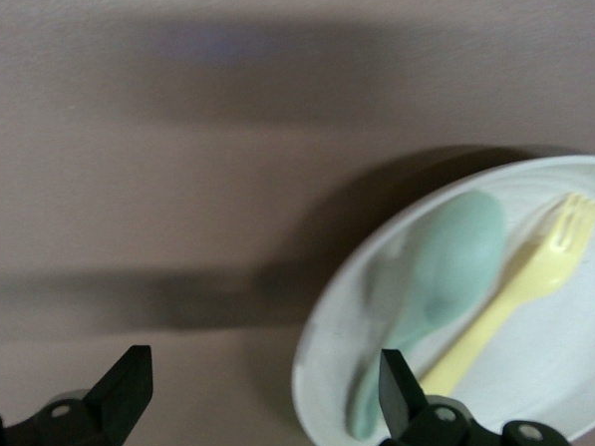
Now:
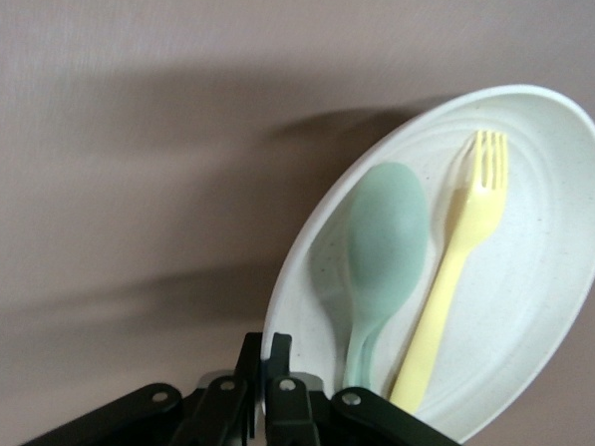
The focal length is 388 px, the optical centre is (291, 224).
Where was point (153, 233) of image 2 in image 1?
[293, 65]
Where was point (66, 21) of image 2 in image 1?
out of view
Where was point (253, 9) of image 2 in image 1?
out of view
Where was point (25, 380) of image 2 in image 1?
[104, 220]
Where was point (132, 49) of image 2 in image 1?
out of view
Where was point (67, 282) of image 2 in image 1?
[177, 106]
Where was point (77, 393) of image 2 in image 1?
[156, 250]
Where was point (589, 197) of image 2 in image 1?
out of view
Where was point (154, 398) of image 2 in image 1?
on the gripper
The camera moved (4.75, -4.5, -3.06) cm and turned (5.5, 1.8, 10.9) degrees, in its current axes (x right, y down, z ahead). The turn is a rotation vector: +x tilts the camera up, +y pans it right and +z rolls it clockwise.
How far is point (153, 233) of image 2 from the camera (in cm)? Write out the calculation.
Match in image 1: (293, 65)
Lens distortion: small
Without the rotation = (293, 65) rotated by (-5.5, -1.8, -10.9) degrees = (255, 110)
Shift in y = 110 - 233 = -123 px
Pixels from centre = 110 - 224 = -114 px
Depth = (focal length * move down - pixels from centre * move ahead) / shift = (388 * (-4.5) - (-114) * (-3.06)) / (-123) = (-1746 - 348.84) / (-123) = -2094.84 / (-123) = 17.0 cm
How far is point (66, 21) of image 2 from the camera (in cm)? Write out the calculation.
Match in image 1: out of view, so can't triangulate
Estimated depth ≈ 13.8 cm
